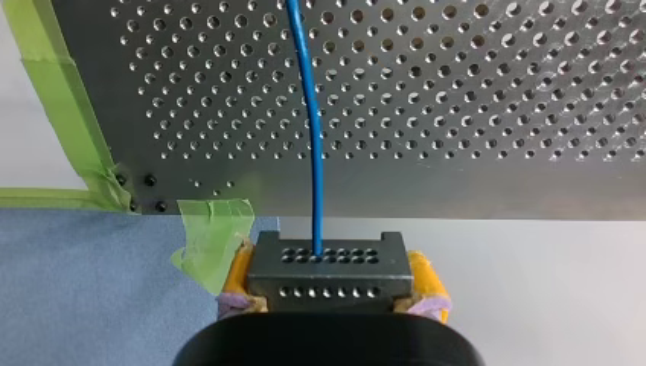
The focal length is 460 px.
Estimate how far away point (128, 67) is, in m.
0.351
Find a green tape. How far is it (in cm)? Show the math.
Position in the image: (218, 220)
Edge pixels: (205, 287), (217, 201)
Size in pixels = √((217 - 205)² + (287 - 201)²) = 87 px
Actual size ≈ 8.2 cm
Distance = focal length × actual size / size in pixels = 460 × 8.2 / 87 = 43.4 cm
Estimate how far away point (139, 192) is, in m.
0.428
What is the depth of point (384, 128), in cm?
35.9
